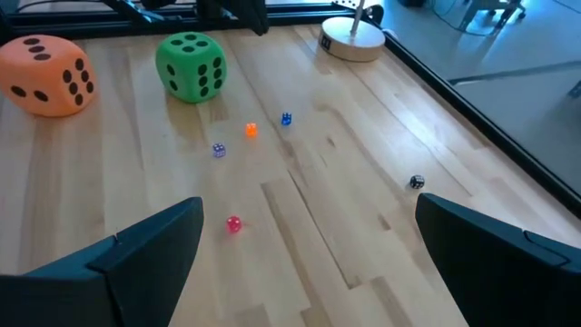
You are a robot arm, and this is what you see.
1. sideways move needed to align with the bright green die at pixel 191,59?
Left by 0.148 meters.
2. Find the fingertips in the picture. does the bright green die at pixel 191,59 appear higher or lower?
Higher.
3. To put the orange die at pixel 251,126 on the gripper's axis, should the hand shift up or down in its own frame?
Down.
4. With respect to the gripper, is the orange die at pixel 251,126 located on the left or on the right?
Left.
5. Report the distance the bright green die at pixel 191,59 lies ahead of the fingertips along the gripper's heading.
Roughly 0.339 meters.
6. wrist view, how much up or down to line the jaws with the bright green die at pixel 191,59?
Up by 0.046 meters.
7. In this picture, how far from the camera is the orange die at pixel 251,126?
Roughly 0.429 meters.
